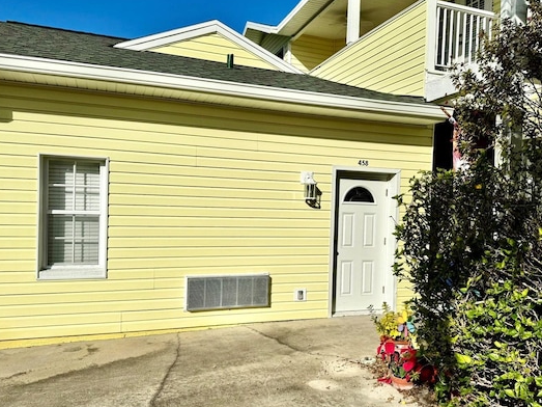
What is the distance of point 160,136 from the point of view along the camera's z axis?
5216mm

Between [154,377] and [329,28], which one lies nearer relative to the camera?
[154,377]

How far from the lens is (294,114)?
575 cm

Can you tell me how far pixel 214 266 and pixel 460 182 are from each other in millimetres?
3269

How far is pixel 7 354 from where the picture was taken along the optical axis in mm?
4484

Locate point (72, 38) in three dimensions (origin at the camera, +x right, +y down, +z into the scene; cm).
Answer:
(-315, -260, 687)

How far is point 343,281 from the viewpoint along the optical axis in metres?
6.07

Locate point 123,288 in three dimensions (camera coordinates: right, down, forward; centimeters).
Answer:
(-177, 102, 506)

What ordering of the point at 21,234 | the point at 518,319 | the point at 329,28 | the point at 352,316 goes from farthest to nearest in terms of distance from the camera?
the point at 329,28, the point at 352,316, the point at 21,234, the point at 518,319

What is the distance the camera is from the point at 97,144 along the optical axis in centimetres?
498

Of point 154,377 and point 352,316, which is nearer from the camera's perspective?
point 154,377

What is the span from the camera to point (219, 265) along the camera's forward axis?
5.45 metres

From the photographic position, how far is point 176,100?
5237 mm

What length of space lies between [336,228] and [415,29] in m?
3.48

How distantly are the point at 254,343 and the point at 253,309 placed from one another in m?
0.80

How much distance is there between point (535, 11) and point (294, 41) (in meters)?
9.39

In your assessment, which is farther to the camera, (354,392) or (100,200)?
(100,200)

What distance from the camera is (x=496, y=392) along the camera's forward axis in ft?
9.24

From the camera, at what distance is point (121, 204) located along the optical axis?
506 centimetres

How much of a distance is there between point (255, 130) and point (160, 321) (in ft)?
8.96

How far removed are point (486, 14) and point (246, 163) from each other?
177 inches

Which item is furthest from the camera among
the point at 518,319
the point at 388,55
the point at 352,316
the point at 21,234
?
the point at 388,55

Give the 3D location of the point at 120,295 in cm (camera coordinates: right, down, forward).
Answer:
(-180, 110, 505)
